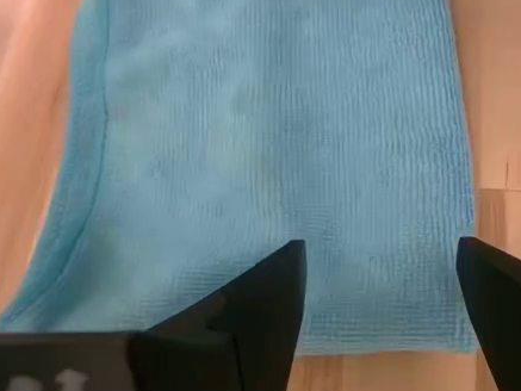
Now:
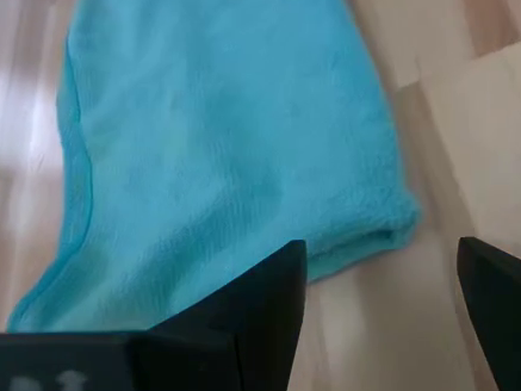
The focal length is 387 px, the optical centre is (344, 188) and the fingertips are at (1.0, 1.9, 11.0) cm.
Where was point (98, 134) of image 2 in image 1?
[125, 88]
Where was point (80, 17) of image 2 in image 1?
out of view
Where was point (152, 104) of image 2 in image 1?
[206, 83]
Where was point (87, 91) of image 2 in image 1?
[122, 25]
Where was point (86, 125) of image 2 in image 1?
[112, 71]
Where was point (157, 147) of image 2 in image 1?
[204, 142]
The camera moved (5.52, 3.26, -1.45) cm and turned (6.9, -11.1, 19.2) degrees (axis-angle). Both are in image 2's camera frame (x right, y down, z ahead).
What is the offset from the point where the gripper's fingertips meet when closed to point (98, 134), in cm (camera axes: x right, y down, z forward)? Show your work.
Match in image 1: (125, 88)
Lens distortion: small
With the camera's turn undone = (125, 88) rotated by (-6.9, 11.1, -19.2) degrees = (205, 200)
Shift in x = 205 - 98 = 107 px
Pixels from centre = 205 - 344 = -139 px
Depth = (focal length × move right - pixels from centre × move ahead) / shift = (387 × 5.52 - (-139) × (-1.45)) / 107 = (2136.24 - 201.55) / 107 = 1934.69 / 107 = 18.1 cm
Right of the camera = (x - centre x) × depth / focal length = (98 - 344) × 18.1 / 387 = -11.5 cm
Down from the camera = (y - centre y) × depth / focal length = (134 - 188) × 18.1 / 387 = -2.5 cm
From the fingertips = (right, down, depth) - fingertips = (-11.5, -2.5, 18.1) - (1.0, 1.9, 11.0) = (-12.5, -4.4, 7.1) cm
Between the fingers? no
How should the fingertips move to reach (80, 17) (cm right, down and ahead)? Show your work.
Match in image 1: out of view, so can't triangulate
Depth by eye ≈ 21.0 cm
Right of the camera ≈ -14.5 cm
Down from the camera ≈ -9.4 cm
From the fingertips = (right, down, depth) - fingertips = (-14.5, -9.4, 21.0) - (1.0, 1.9, 11.0) = (-15.5, -11.3, 10.0) cm
Between the fingers? no
